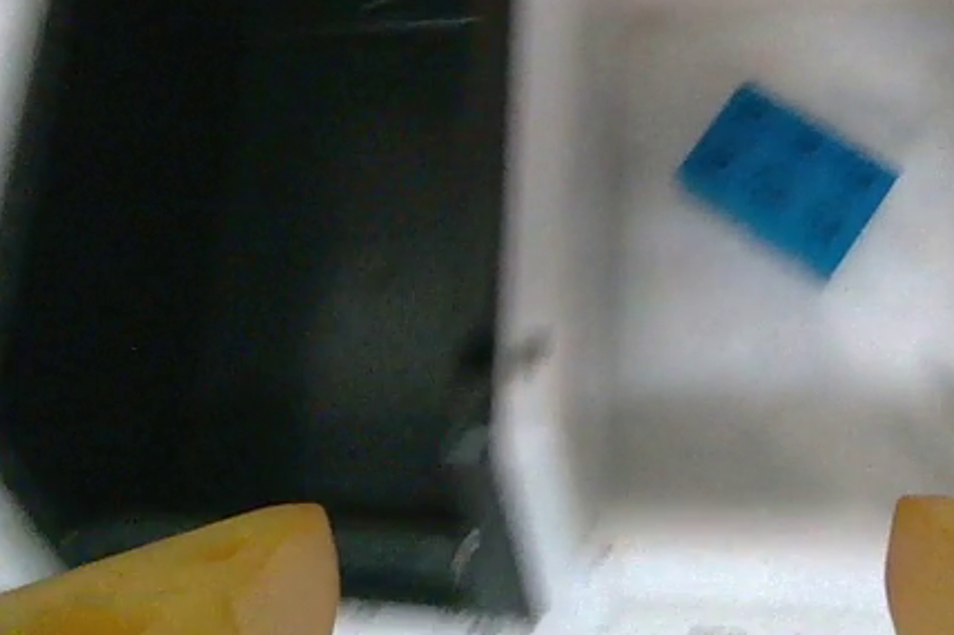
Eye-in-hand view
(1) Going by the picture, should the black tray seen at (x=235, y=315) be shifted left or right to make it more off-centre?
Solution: Left
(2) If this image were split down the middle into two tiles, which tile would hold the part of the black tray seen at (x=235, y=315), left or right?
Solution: Left
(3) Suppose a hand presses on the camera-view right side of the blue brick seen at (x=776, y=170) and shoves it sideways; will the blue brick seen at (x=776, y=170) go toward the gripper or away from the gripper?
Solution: Toward the gripper
